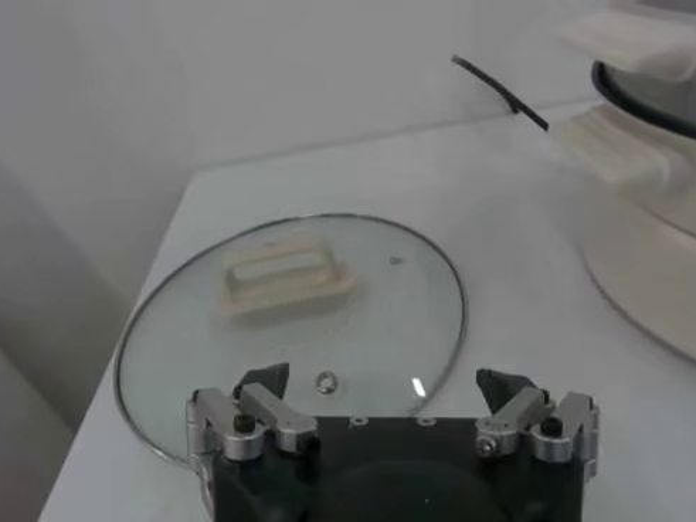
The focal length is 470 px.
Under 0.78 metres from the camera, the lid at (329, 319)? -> yes
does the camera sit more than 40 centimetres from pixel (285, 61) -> yes
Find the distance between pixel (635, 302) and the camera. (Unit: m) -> approximately 0.311 metres
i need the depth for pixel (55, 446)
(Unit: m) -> approximately 0.692 metres
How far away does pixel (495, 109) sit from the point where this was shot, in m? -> approximately 0.638 metres
